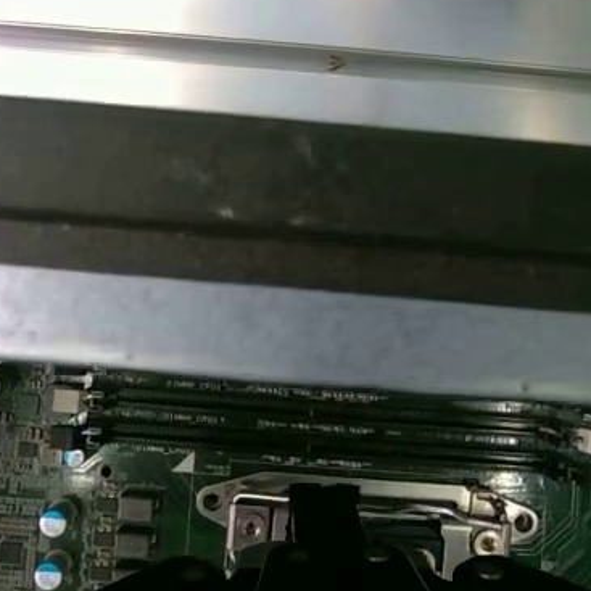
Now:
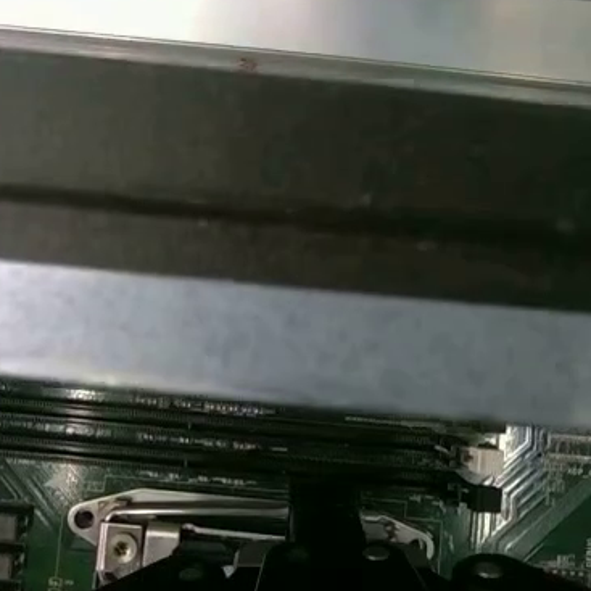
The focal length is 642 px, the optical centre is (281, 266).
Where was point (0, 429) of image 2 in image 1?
[129, 418]
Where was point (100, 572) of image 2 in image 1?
[230, 550]
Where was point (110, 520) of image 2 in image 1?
[237, 502]
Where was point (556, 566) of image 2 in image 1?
out of view
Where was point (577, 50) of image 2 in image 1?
out of view
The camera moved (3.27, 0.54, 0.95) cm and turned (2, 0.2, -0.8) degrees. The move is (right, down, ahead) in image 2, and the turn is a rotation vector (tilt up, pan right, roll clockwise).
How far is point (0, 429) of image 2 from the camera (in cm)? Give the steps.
Match in image 1: (129, 418)
Lens distortion: small
Without the rotation = (129, 418) rotated by (-2, -0.2, 0.8) degrees = (123, 440)
Shift in x = 123 - 0 = 123 px
Pixels from centre = 123 - 281 = -158 px
Depth = (focal length · move right - pixels from centre · move ahead) / shift = (642 · 3.27 - (-158) · 0.95) / 123 = (2099.34 - (-150.1)) / 123 = 2249.44 / 123 = 18.3 cm
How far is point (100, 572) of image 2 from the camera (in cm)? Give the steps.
Match in image 1: (230, 550)
Lens distortion: small
Without the rotation = (230, 550) rotated by (-2, -0.2, 0.8) degrees = (223, 577)
Shift in x = 223 - 100 = 123 px
Pixels from centre = 223 - 281 = -58 px
Depth = (focal length · move right - pixels from centre · move ahead) / shift = (642 · 3.27 - (-58) · 0.95) / 123 = (2099.34 - (-55.1)) / 123 = 2154.44 / 123 = 17.5 cm
